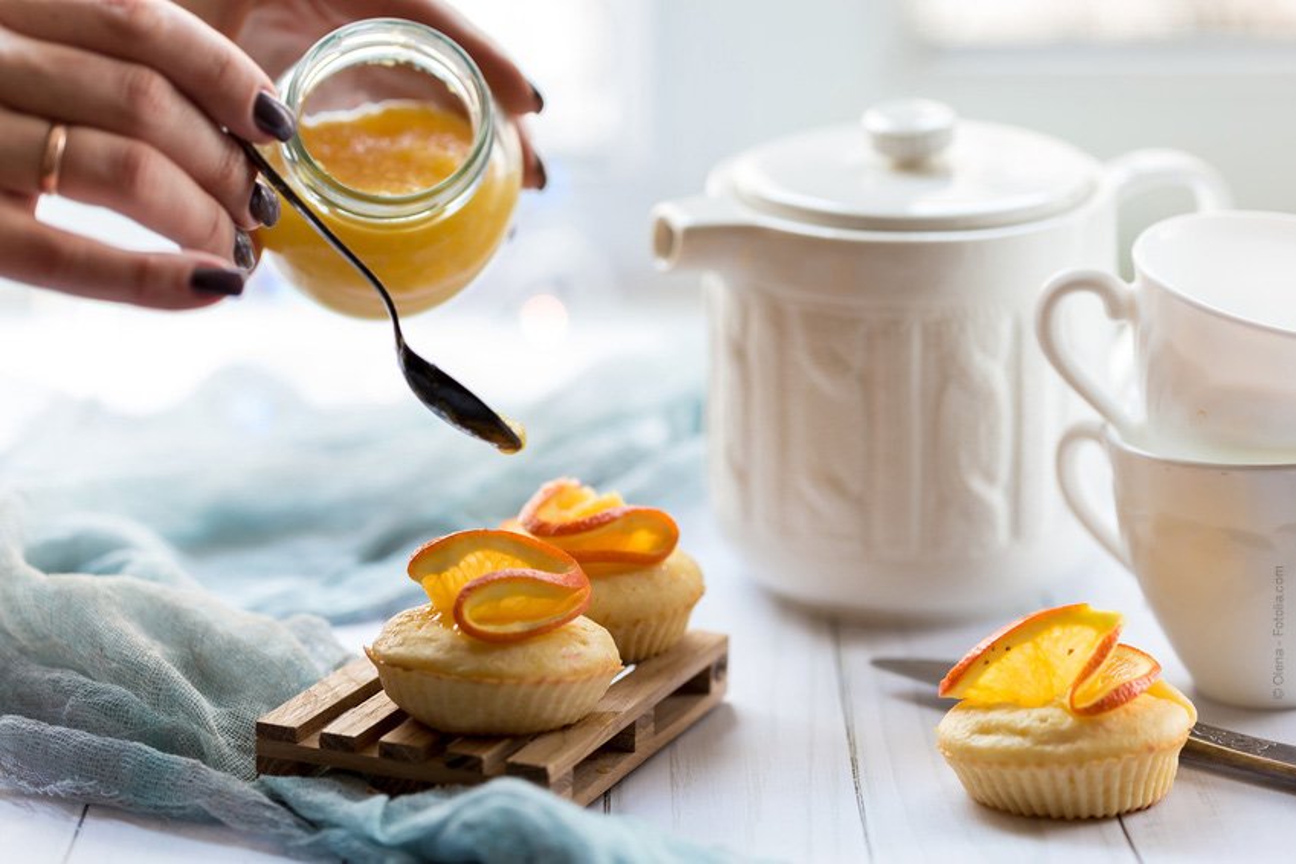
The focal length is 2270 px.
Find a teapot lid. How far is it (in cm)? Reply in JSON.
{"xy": [915, 173], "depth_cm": 76.2}
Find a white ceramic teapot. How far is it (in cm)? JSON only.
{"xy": [899, 353], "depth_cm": 74.0}
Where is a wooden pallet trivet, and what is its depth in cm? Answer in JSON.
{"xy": [463, 759], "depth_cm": 61.9}
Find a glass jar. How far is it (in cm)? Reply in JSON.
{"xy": [383, 217], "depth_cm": 62.9}
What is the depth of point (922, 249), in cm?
72.4
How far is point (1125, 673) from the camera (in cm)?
62.5
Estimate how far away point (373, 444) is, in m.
0.924
